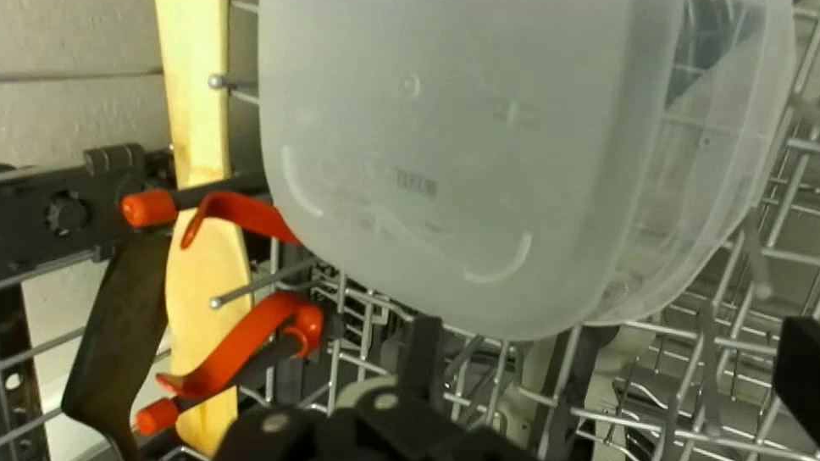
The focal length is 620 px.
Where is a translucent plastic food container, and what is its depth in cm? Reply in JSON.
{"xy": [442, 144], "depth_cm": 17.5}
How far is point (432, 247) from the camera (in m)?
0.186
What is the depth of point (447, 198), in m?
0.179
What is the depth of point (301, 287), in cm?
31.8
